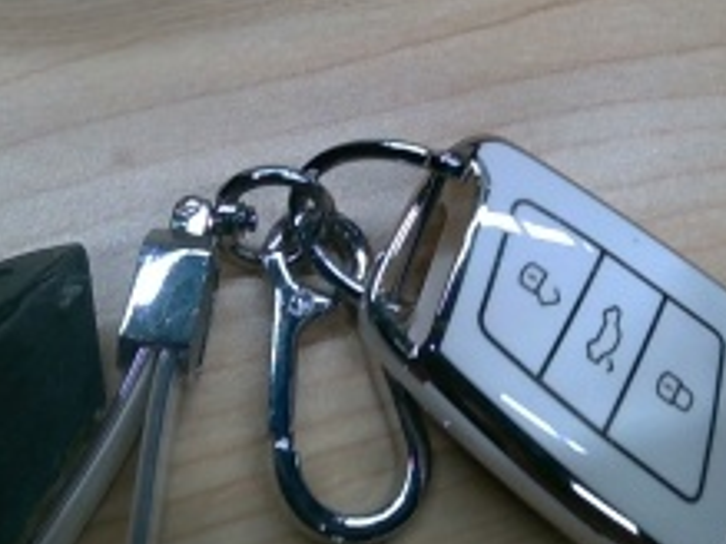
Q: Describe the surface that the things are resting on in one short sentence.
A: The things are resting on a light wooden surface with visible grain.
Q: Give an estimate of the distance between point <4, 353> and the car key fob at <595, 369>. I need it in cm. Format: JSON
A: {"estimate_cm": 7}
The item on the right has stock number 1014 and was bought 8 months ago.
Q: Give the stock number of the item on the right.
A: Stock number 1014
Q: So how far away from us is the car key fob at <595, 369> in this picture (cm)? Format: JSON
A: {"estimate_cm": 9}
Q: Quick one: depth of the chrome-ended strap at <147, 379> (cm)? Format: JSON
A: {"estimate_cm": 8}
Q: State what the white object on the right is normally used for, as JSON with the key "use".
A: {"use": "locking and unlocking a car and opening its trunk remotely"}
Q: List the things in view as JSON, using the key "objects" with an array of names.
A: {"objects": ["white car key fob", "metal rings", "metal snap clip", "strap with a chrome end", "dark object at the left edge"]}
